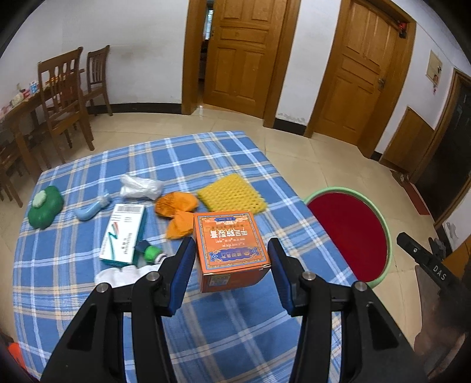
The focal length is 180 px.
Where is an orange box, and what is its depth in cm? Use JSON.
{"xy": [232, 257], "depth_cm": 10.6}
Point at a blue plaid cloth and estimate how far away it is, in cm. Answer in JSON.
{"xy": [234, 335], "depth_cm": 15.0}
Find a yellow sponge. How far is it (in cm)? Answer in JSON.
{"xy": [231, 193], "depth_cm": 27.1}
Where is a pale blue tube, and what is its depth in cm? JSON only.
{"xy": [85, 213], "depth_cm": 20.9}
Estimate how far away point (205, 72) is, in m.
1.769
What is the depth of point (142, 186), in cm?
24.5
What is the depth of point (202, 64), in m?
1.770
